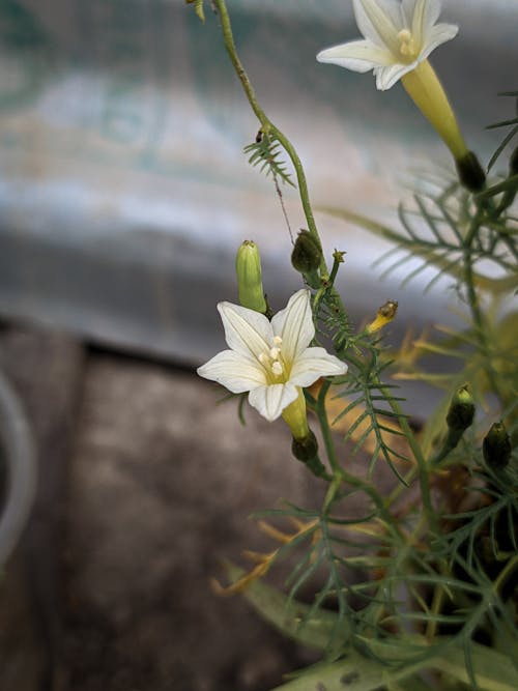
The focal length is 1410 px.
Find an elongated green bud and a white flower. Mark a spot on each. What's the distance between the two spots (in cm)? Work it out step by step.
Elongated green bud: at (456, 422), depth ≈ 20.6 cm
White flower: at (270, 355), depth ≈ 20.7 cm
Difference across the image ≈ 2.9 cm
Depth difference = 20.7 − 20.6 = 0.1 cm
Distance = √(difference across the image² + depth difference²) = √(2.9² + 0.1²) = 2.9 cm
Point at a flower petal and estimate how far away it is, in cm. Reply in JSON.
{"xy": [356, 56], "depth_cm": 21.1}
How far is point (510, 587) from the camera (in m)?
0.247
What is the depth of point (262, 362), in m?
0.209
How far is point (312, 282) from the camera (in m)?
0.198
